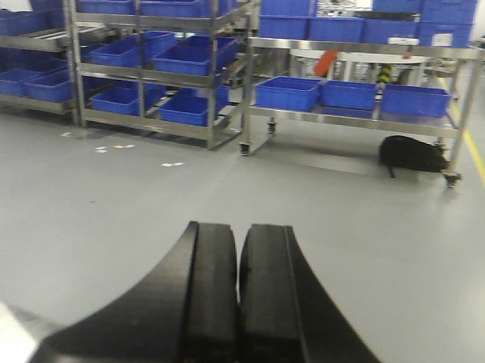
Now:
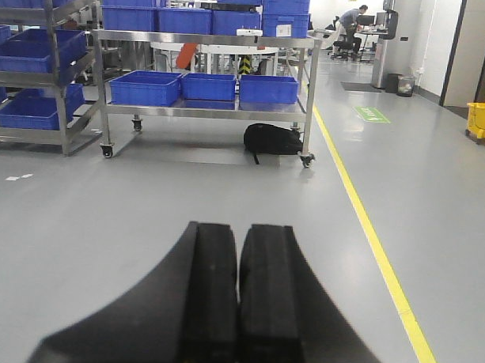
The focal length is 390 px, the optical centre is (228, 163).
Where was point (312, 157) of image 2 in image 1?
[458, 177]
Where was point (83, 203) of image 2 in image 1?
[221, 191]
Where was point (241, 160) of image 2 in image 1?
[374, 171]
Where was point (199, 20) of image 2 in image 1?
[350, 29]
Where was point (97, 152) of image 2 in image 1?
[235, 149]
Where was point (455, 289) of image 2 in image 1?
out of view
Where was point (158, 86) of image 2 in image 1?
[299, 92]
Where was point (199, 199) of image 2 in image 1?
[327, 203]
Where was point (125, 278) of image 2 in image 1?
hidden
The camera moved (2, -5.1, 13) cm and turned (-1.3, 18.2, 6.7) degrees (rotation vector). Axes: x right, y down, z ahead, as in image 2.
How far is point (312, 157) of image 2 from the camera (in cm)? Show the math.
Same point in image 1: (458, 177)
Lens distortion: small
Without the rotation = (458, 177) rotated by (1.3, -18.2, -6.7) degrees = (313, 150)
Shift in y = 150 - 157 = -7 px, too small to triangulate
Depth by eye ≈ 265.0 cm
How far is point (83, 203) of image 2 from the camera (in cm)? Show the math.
Same point in image 1: (221, 191)
Lens distortion: small
Without the rotation = (221, 191) rotated by (1.3, -18.2, -6.7) degrees = (95, 192)
Shift in x = 95 - 83 = 12 px
Pixels from centre = 95 - 228 = -133 px
Depth = (focal length * move right - pixels from centre * move ahead) / shift = (390 * 2 - (-133) * 13) / 12 = (780 - (-1729)) / 12 = 2509 / 12 = 209.1 cm
